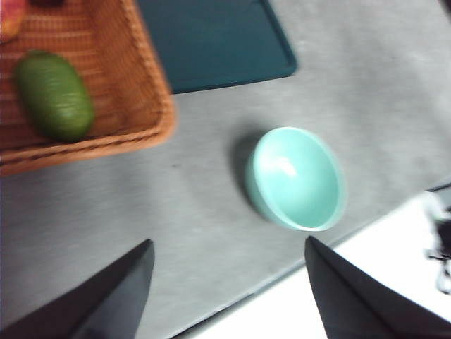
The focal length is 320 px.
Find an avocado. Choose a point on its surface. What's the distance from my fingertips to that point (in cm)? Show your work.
Where the fingertips would meet: pixel (233, 246), depth ≈ 12.3 cm
Avocado: pixel (54, 96), depth ≈ 25.5 cm
Ahead = object depth - fingertip depth = 25.5 - 12.3 = 13.2 cm
Right of the fingertips ≈ -14.1 cm
Down from the fingertips ≈ -8.8 cm
Distance = √(ahead² + right² + down²) = √(13.2² + (-14.1)² + (-8.8)²) = 21.2 cm
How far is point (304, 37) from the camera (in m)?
0.525
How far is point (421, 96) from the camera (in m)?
0.643
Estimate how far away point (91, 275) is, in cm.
27.7
